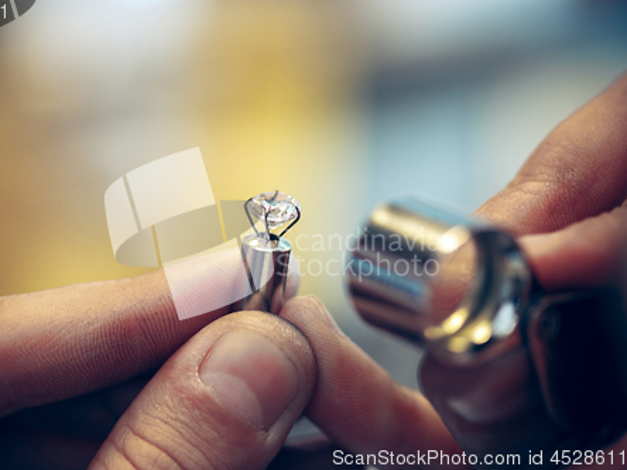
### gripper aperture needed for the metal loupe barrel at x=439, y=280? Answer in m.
0.018 m

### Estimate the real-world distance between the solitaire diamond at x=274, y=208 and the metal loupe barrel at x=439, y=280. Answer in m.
0.029 m

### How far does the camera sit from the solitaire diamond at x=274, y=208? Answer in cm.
9.1 cm

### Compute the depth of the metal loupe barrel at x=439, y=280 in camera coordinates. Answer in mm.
74 mm

